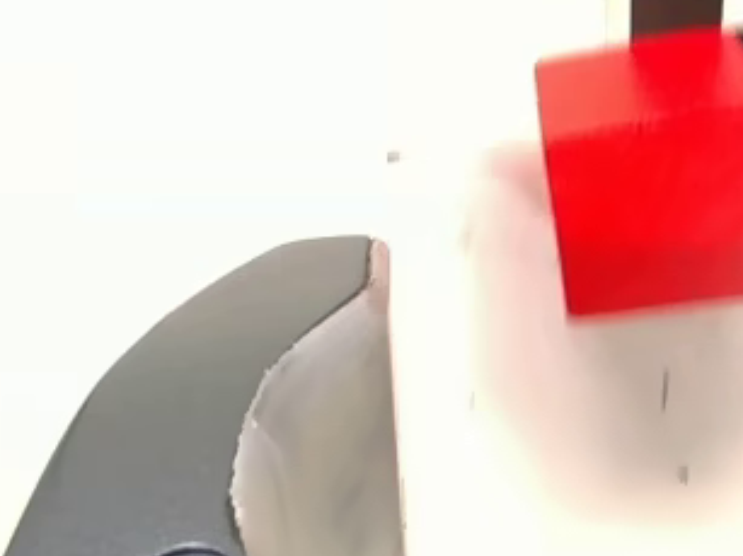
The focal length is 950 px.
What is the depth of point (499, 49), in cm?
19.8
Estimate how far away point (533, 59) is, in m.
0.198
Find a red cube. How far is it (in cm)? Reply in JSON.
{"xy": [659, 126], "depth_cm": 16.2}
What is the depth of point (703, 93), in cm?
16.7
